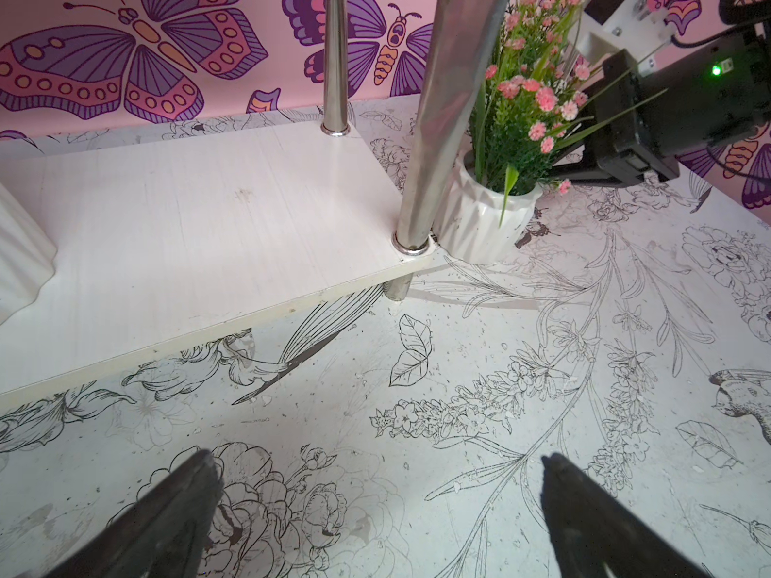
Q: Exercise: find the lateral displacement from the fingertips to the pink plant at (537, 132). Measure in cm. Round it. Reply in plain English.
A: Approximately 10cm to the right.
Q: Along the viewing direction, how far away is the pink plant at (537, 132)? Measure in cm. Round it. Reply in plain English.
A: I'd estimate 22cm.
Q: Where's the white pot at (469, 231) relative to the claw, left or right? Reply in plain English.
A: Should be right.
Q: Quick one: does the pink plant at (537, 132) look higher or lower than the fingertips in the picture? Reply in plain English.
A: The pink plant at (537, 132) is higher in the picture.
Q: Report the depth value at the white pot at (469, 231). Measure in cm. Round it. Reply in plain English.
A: The camera is 31cm from the white pot at (469, 231).
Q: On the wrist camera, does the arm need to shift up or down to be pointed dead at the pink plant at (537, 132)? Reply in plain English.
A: Up in the wrist-cam view.
